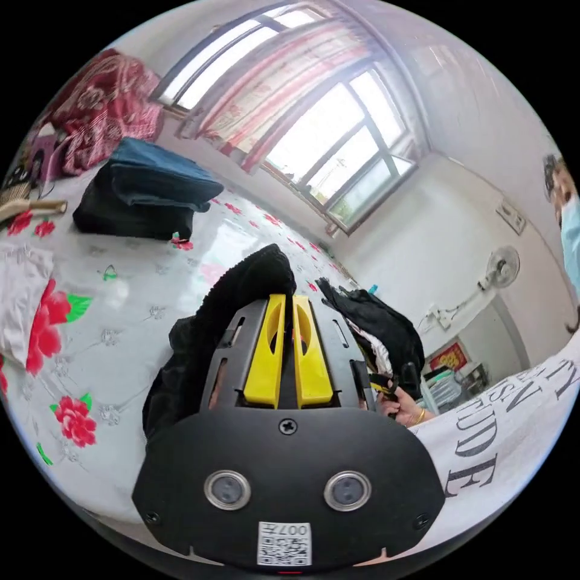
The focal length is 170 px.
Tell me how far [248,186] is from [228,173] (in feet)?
1.026

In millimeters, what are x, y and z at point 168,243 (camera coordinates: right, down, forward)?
(-472, -192, 525)

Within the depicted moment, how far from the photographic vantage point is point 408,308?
2.095m

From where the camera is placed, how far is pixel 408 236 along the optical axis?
2.131m

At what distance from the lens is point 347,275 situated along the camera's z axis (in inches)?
104.92

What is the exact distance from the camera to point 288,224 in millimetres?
2306

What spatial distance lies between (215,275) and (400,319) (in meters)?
1.432

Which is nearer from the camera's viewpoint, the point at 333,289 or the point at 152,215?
the point at 152,215

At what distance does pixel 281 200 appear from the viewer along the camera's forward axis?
2107 millimetres

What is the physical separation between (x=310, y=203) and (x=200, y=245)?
2156 millimetres

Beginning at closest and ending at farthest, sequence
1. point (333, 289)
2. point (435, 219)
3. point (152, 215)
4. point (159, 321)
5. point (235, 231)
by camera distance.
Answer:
point (159, 321)
point (152, 215)
point (235, 231)
point (333, 289)
point (435, 219)

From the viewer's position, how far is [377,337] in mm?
1105

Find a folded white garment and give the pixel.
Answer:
[21, 296]

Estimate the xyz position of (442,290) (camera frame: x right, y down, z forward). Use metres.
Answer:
(2.015, -0.049, 1.765)

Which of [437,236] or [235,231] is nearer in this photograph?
[235,231]

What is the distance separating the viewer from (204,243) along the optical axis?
0.695 meters

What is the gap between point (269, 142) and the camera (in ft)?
4.624

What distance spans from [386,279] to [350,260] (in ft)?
2.394

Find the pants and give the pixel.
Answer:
(241, 290)
